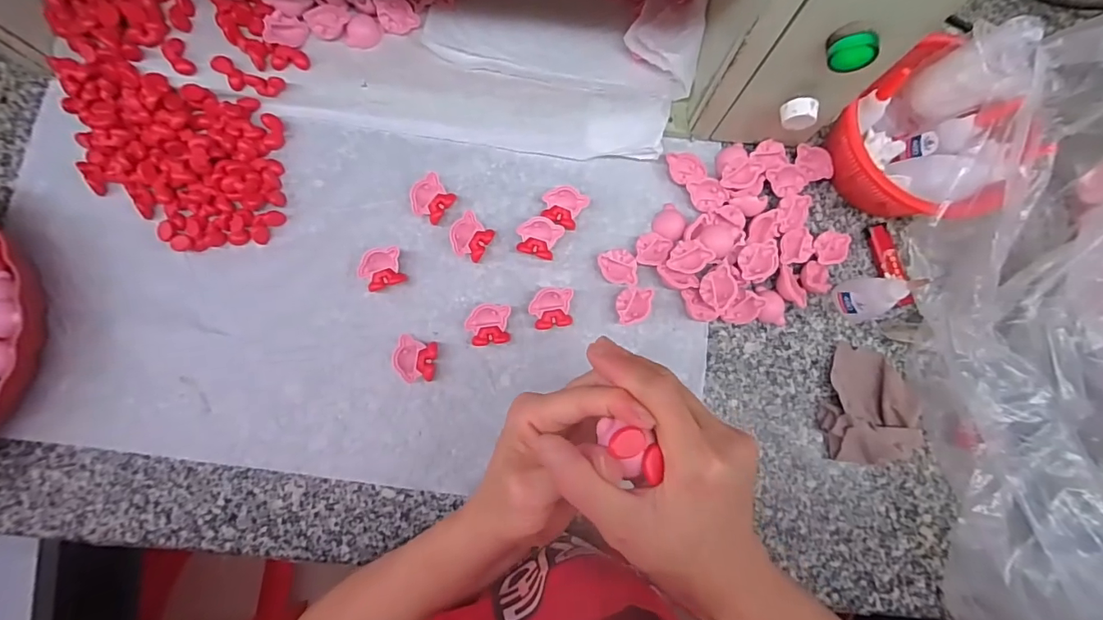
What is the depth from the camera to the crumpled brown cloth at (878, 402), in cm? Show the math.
Opposite edges: (868, 348), (868, 464)
Real size across the view ≈ 9.6 cm
Size in the image = 464 − 348 = 116 px
Focal length ≈ 480 px
Distance from the camera = focal length × real size / size in the image = 480 × 9.6 / 116 = 39.7 cm
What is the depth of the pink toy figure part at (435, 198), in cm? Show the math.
Opposite edges: (439, 177), (413, 212)
Real size across the view ≈ 3.7 cm
Size in the image = √((439 − 413)² + (212 − 177)²) = 44 px
Distance from the camera = focal length × real size / size in the image = 480 × 3.7 / 44 = 40.4 cm
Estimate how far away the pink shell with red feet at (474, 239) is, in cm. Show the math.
Opposite edges: (453, 223), (485, 252)
Real size across the view ≈ 3.7 cm
Size in the image = √((485 − 453)² + (252 − 223)²) = 43 px
Distance from the camera = focal length × real size / size in the image = 480 × 3.7 / 43 = 41.3 cm
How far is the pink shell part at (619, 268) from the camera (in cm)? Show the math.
Opposite edges: (597, 265), (637, 265)
Real size across the view ≈ 3.4 cm
Size in the image = 637 − 597 = 40 px
Distance from the camera = focal length × real size / size in the image = 480 × 3.4 / 40 = 40.8 cm
